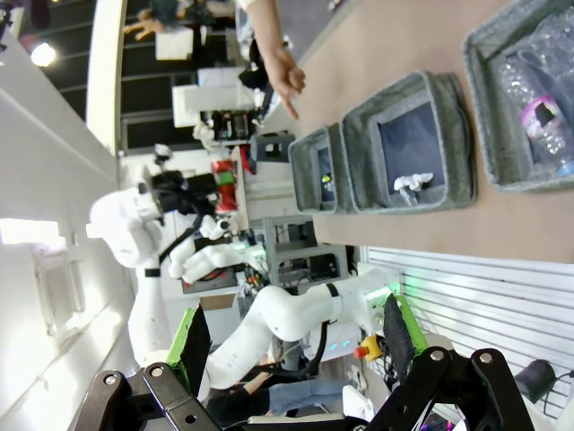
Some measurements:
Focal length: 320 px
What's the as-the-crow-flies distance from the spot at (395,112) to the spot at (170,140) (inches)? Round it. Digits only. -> 217
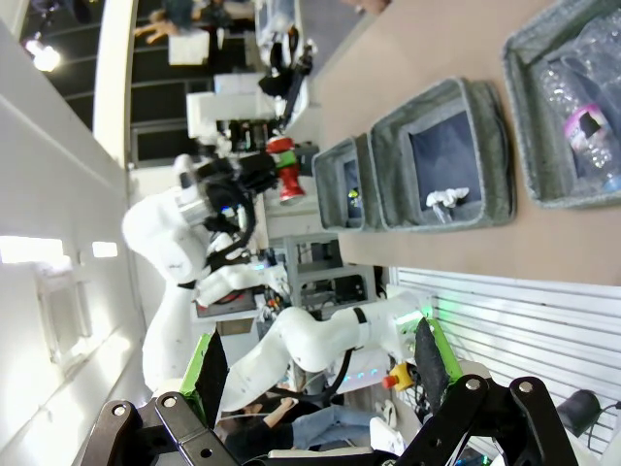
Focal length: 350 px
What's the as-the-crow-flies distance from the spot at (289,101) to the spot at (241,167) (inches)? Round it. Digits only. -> 57
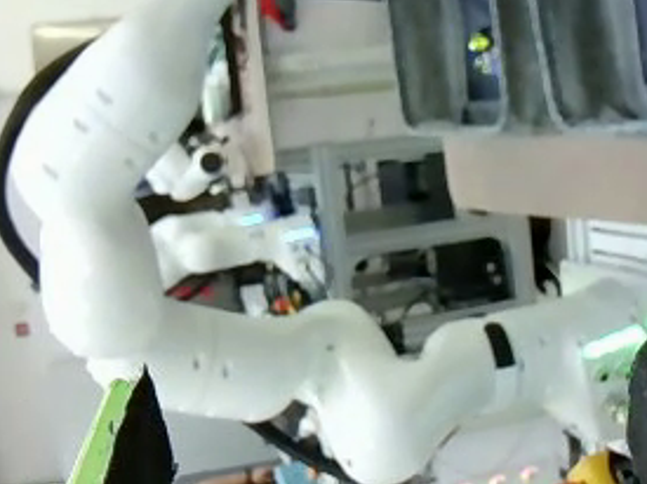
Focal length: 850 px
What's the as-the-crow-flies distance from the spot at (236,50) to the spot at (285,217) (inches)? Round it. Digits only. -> 20
